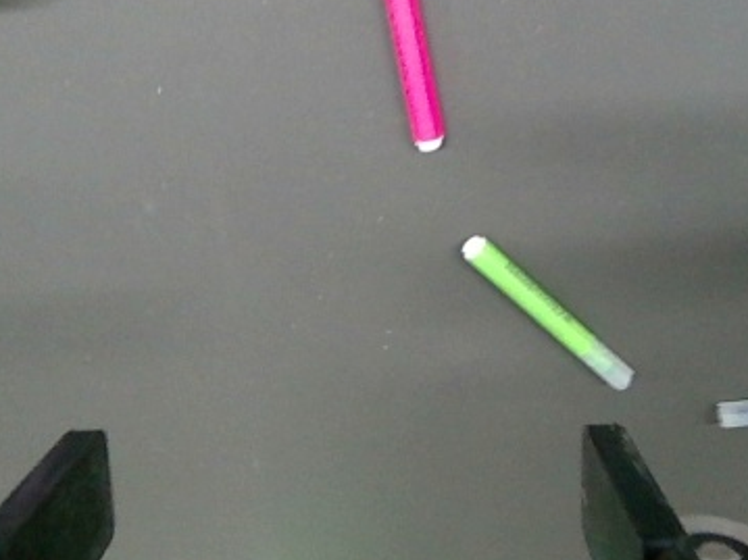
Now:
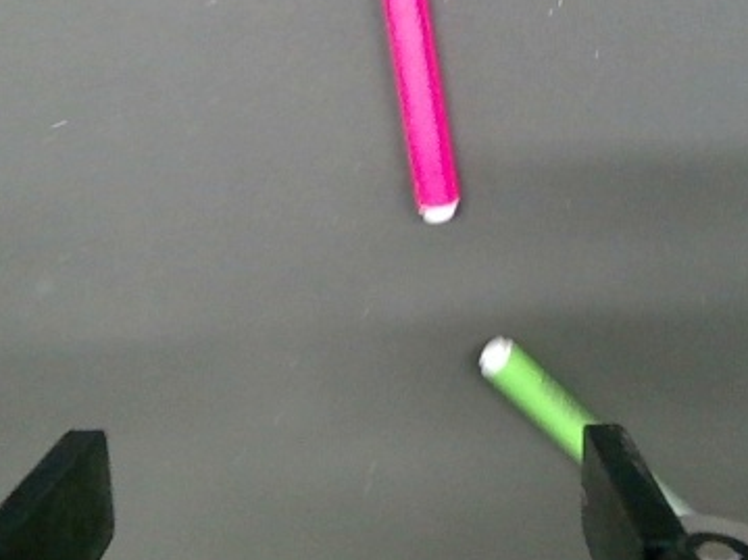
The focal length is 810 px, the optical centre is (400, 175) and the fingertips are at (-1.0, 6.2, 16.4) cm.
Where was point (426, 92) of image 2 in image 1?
[417, 62]
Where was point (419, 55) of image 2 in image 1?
[411, 35]
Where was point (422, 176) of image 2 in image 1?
[416, 120]
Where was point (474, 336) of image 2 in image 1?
[457, 233]
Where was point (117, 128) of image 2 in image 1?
[199, 92]
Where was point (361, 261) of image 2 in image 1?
[374, 181]
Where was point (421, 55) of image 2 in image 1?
[413, 35]
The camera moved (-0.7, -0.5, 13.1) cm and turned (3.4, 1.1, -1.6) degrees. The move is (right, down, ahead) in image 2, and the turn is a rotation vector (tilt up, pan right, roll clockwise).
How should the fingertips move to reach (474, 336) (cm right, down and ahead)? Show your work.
In image 1: (457, 233)
Lens distortion: small
Corrected for the turn = (457, 233) rotated by (-3.4, -1.1, 1.6) degrees = (439, 283)
Shift in y = 283 - 336 = -53 px
Pixels from centre = 283 - 175 = 108 px
Depth = (focal length × move down - pixels from centre × move ahead) / shift = (810 × (-0.5) - 108 × 13.1) / (-53) = (-405 - 1414.8) / (-53) = -1819.8 / (-53) = 34.3 cm
Right of the camera = (x - centre x) × depth / focal length = (474 - 400) × 34.3 / 810 = 3.1 cm
Down from the camera = (y - centre y) × depth / focal length = (336 - 175) × 34.3 / 810 = 6.8 cm
Offset = (right, down, depth) - fingertips = (3.1, 6.8, 34.3) - (-1.0, 6.2, 16.4) = (4.1, 0.6, 17.9) cm
Between the fingers? no
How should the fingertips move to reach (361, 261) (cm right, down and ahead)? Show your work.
In image 1: (374, 181)
Lens distortion: small
Corrected for the turn = (374, 181) rotated by (-3.4, -1.1, 1.6) degrees = (358, 228)
Shift in y = 228 - 261 = -33 px
Pixels from centre = 228 - 175 = 53 px
Depth = (focal length × move down - pixels from centre × move ahead) / shift = (810 × (-0.5) - 53 × 13.1) / (-33) = (-405 - 694.3) / (-33) = -1099.3 / (-33) = 33.3 cm
Right of the camera = (x - centre x) × depth / focal length = (361 - 400) × 33.3 / 810 = -1.6 cm
Down from the camera = (y - centre y) × depth / focal length = (261 - 175) × 33.3 / 810 = 3.5 cm
Offset = (right, down, depth) - fingertips = (-1.6, 3.5, 33.3) - (-1.0, 6.2, 16.4) = (-0.6, -2.7, 16.9) cm
Between the fingers? no
